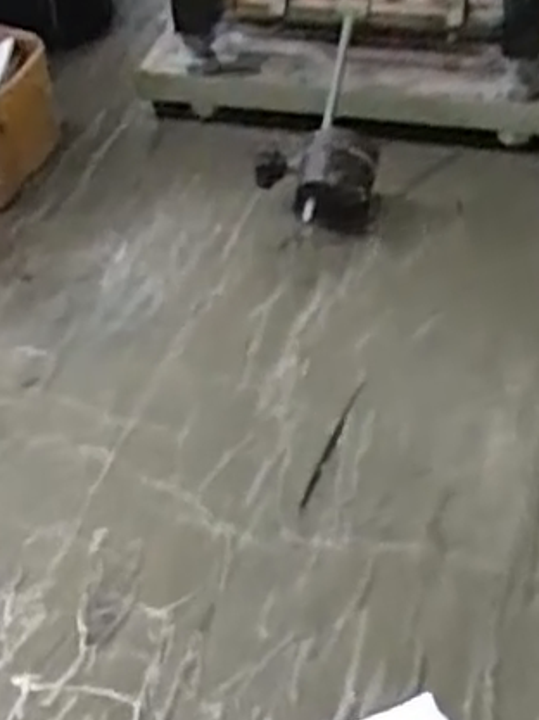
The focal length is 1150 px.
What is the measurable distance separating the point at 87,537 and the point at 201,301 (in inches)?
8.52

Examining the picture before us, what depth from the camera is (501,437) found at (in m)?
0.672

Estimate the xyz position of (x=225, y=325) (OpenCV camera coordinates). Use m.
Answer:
(-0.029, -0.023, 0.765)

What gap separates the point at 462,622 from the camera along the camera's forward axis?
57.5 centimetres

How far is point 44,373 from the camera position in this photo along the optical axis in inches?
28.99

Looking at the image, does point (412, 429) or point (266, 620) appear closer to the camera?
point (266, 620)

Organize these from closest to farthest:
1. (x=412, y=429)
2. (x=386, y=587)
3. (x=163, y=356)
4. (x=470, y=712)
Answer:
(x=470, y=712) < (x=386, y=587) < (x=412, y=429) < (x=163, y=356)

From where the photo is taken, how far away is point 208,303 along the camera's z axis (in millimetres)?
786

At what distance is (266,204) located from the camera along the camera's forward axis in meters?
0.843

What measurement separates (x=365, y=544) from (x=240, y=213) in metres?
0.312

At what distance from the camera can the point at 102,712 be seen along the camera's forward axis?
55.3 centimetres

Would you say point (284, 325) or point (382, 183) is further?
point (382, 183)

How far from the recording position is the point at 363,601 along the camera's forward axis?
59.4cm

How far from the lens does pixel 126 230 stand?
2.797 ft

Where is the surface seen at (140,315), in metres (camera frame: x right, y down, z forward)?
(-0.088, -0.031, 0.788)

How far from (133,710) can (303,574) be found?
4.46 inches

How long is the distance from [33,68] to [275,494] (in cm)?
42.9

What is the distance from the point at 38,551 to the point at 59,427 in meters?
0.097

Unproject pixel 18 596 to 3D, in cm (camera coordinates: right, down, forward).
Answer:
(-13.1, 12.3, 60.7)

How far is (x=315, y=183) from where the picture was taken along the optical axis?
0.818 meters

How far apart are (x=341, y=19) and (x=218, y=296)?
0.271 meters

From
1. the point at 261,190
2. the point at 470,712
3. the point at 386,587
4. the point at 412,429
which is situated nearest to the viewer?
the point at 470,712
